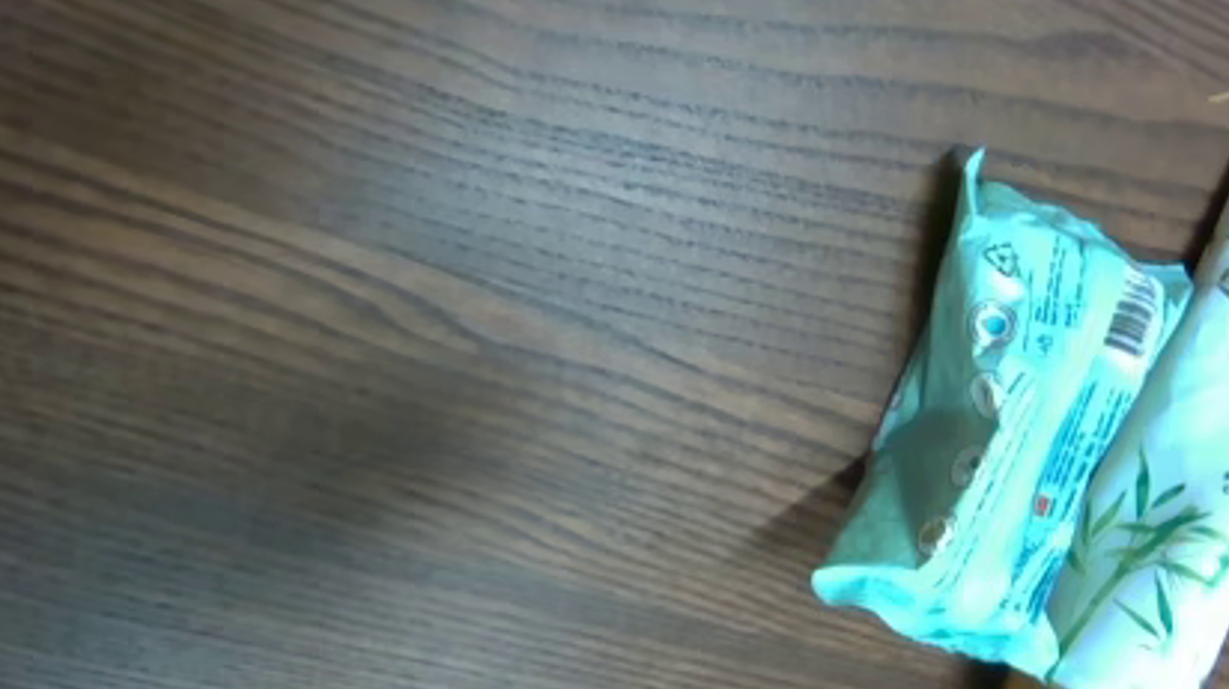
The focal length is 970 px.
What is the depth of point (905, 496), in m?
0.250
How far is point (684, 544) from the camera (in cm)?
26.9
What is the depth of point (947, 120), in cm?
25.9
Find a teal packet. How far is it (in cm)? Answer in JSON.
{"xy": [1054, 311], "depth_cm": 24.6}
